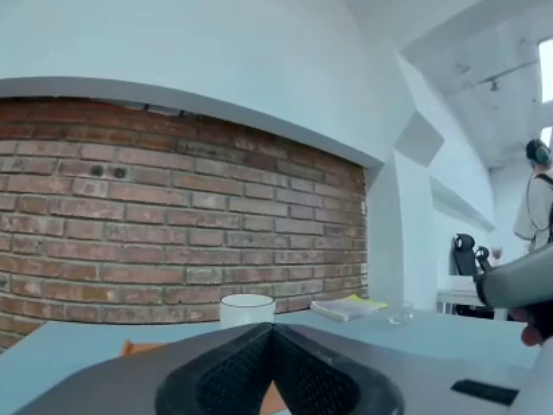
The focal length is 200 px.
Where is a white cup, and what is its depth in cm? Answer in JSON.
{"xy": [240, 309], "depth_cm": 23.1}
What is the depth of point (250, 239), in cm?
67.8
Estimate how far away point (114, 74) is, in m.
0.40
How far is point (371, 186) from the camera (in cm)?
95.4
